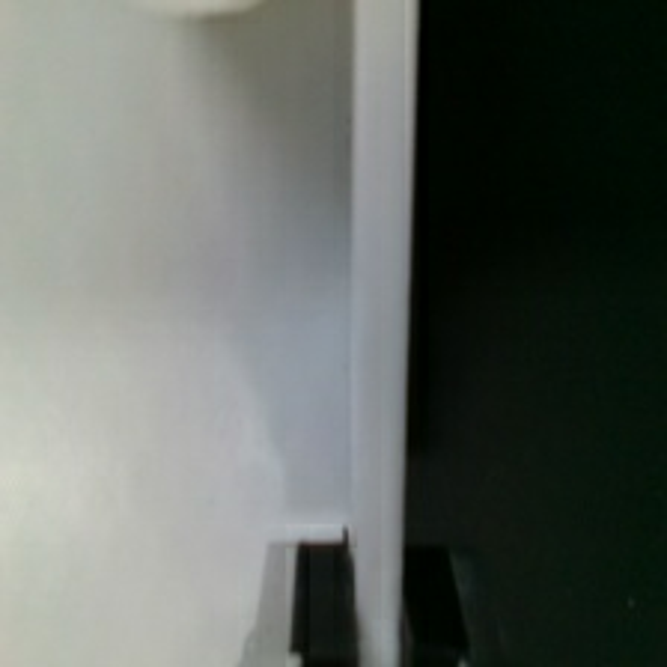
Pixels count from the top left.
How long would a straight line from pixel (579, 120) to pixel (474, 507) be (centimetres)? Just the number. 4.8
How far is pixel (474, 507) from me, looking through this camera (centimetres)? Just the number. 10.1
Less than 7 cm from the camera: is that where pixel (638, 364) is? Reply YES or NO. NO
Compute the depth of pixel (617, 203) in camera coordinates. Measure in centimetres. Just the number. 8.6
